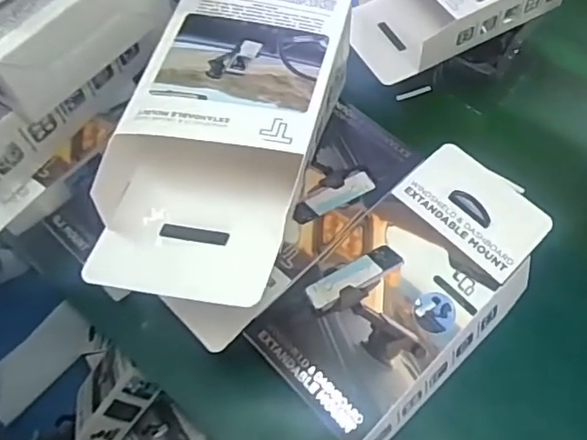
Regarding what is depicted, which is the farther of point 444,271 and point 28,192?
point 28,192

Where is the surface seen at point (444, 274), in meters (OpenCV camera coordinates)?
(0.129, 0.047, 0.476)

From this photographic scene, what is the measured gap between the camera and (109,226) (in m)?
0.45

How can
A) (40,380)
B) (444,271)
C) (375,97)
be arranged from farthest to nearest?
(40,380) > (375,97) > (444,271)

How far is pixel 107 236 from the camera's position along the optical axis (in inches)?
17.82

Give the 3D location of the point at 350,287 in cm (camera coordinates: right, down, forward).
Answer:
(5.0, 5.7, 48.7)

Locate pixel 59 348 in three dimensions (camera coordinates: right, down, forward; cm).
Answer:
(-52.3, 29.2, 150.4)

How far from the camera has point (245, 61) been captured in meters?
0.43

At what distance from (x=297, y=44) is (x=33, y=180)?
254 millimetres

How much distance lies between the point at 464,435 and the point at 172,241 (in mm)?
295

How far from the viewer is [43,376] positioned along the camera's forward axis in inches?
58.68

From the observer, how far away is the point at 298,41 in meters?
0.44

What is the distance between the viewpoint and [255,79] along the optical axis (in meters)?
0.42

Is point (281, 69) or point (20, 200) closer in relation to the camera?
point (281, 69)

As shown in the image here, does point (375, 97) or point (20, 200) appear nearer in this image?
point (20, 200)

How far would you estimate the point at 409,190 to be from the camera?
1.704 feet

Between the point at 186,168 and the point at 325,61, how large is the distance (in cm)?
13.2

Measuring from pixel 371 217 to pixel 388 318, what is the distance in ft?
0.32

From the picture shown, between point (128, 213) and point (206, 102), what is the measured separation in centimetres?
10.8

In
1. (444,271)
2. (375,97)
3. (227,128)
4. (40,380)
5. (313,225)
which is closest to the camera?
(227,128)

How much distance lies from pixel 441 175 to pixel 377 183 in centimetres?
6.2

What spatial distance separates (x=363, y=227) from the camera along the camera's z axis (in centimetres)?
51.4

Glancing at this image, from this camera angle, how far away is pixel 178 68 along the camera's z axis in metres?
0.43
